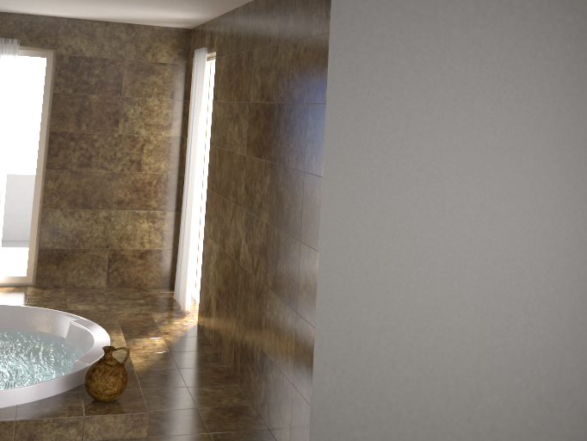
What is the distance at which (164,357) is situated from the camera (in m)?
5.53

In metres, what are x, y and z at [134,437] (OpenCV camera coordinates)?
(-0.83, 1.09, 4.27)

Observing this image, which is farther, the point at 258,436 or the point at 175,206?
the point at 175,206

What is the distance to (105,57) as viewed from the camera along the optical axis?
273 inches

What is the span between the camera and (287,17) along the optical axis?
4282mm

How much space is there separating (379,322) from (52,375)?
2116mm

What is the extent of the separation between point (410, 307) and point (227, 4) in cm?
260

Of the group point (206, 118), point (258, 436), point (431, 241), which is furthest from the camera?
point (206, 118)

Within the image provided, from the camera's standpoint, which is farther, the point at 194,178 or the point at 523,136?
the point at 194,178

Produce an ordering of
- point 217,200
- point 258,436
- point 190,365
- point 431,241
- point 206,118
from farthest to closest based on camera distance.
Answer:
point 206,118
point 217,200
point 190,365
point 258,436
point 431,241

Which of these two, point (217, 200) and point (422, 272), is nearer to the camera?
point (422, 272)

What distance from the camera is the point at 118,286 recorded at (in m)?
7.34

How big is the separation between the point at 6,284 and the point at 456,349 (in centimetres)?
460

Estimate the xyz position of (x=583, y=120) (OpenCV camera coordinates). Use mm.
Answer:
(1611, -551, 4178)

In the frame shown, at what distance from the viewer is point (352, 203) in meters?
3.80

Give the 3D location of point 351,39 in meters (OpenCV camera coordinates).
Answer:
(0.30, -0.89, 3.67)

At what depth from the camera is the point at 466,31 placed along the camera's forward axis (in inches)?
152

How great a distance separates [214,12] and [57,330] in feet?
8.58

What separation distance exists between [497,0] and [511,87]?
1.56ft

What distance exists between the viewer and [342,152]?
3.75m

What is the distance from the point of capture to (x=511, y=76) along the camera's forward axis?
157 inches

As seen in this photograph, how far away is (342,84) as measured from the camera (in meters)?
3.70

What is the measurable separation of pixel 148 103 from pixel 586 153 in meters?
4.28
